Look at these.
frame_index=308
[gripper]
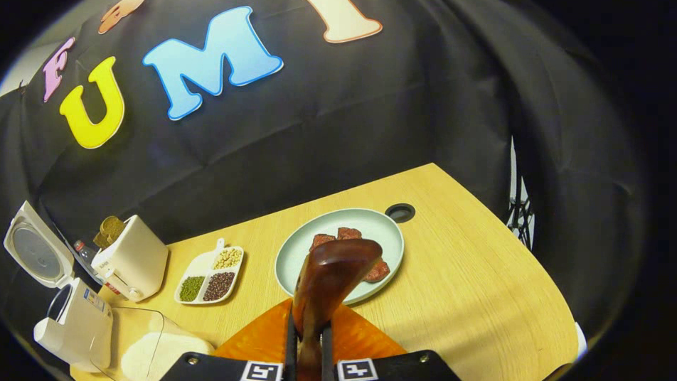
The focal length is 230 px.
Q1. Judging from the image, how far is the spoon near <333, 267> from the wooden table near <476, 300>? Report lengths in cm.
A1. Measured in 3D, the distance from the spoon near <333, 267> to the wooden table near <476, 300> is 23.7 cm.

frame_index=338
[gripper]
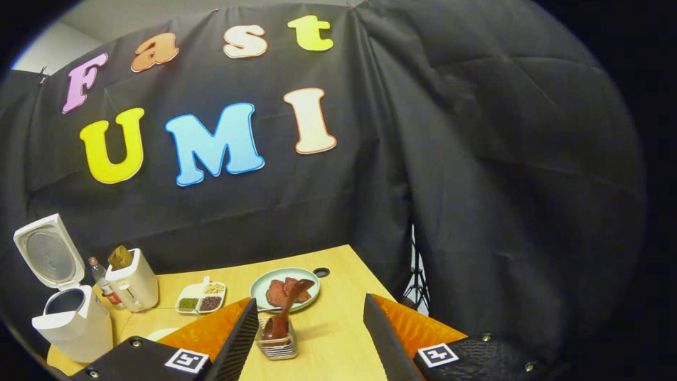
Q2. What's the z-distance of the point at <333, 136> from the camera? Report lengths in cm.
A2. The point at <333, 136> sits 87.4 cm from the camera.

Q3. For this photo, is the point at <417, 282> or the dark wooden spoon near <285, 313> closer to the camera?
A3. Comparing the point at <417, 282> with the dark wooden spoon near <285, 313>, the nearer to the camera is the dark wooden spoon near <285, 313>.

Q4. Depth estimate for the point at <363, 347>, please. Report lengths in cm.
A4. The camera sees the point at <363, 347> at a depth of 35.2 cm.

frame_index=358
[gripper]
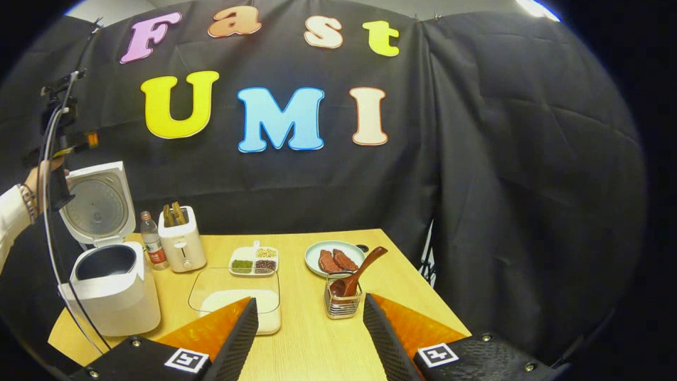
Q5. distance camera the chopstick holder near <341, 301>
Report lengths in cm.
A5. The chopstick holder near <341, 301> has a depth from the camera of 45.5 cm.

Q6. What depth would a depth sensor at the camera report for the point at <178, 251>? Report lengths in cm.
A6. Relative to the camera, the point at <178, 251> sits at a depth of 50.6 cm.

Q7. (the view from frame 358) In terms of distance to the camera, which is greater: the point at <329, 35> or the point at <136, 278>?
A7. As for the point at <329, 35> and the point at <136, 278>, the farther away is the point at <329, 35>.

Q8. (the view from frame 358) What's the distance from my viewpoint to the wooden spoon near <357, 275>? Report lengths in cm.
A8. In camera coordinates, the wooden spoon near <357, 275> has a depth of 47.8 cm.

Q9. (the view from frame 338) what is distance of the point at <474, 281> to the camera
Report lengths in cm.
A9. The distance from the camera to the point at <474, 281> is 63.5 cm.

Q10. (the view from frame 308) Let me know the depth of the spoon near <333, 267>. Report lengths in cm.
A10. The distance between the lens and the spoon near <333, 267> is 7.3 cm.

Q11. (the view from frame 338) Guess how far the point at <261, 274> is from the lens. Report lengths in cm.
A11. From where the picture was taken, the point at <261, 274> is about 64.7 cm away.

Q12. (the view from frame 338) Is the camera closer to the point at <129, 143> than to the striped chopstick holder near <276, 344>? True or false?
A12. False.

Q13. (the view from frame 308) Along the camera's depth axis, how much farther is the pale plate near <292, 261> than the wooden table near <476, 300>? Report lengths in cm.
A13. The depth gap between the wooden table near <476, 300> and the farther pale plate near <292, 261> is 14.1 cm.

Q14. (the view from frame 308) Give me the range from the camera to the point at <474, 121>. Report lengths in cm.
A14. The point at <474, 121> lies at roughly 49.2 cm from the camera.

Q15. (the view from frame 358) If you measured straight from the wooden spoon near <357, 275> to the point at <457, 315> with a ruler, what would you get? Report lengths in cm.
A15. distance from the wooden spoon near <357, 275> to the point at <457, 315> is roughly 75.2 cm

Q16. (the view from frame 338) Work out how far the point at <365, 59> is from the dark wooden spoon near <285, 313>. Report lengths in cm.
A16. The distance of the point at <365, 59> from the dark wooden spoon near <285, 313> is about 110.7 cm.

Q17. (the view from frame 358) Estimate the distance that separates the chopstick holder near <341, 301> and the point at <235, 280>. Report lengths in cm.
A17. As the crow flies, the chopstick holder near <341, 301> to the point at <235, 280> is 31.9 cm.

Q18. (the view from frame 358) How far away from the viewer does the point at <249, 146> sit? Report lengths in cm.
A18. The distance from the camera to the point at <249, 146> is 81.9 cm.

